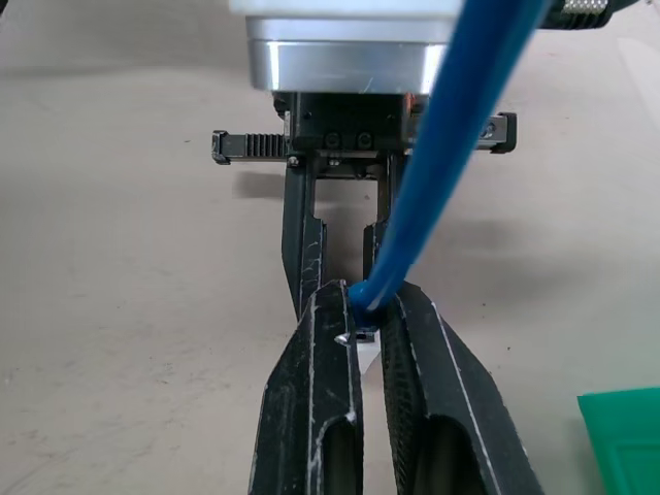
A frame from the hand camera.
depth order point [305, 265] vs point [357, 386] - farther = point [305, 265]
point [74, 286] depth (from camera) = 0.16 m
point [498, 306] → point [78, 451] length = 0.16 m
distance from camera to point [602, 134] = 0.21 m
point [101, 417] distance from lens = 0.14 m
